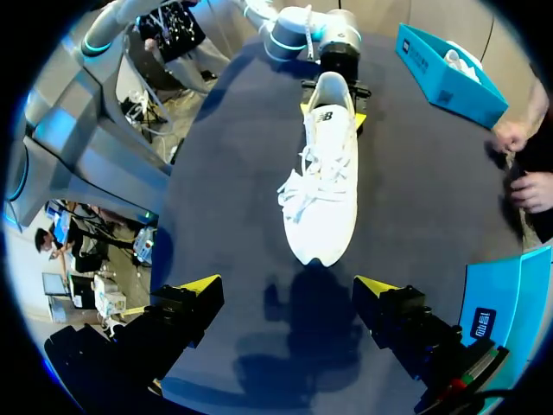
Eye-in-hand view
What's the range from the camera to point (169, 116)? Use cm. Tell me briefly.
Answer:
Approximately 171.6 cm.
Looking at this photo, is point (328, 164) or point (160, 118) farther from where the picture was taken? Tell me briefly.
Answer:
It's point (160, 118).
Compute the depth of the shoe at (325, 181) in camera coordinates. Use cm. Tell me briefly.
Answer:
About 21.3 cm.
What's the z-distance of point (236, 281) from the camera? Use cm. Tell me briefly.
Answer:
It's about 27.4 cm away.
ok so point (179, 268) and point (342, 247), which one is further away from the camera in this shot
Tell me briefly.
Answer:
point (179, 268)
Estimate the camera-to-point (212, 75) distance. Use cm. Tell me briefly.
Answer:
Around 169.3 cm.
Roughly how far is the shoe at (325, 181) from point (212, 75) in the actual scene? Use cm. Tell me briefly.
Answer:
~249.0 cm
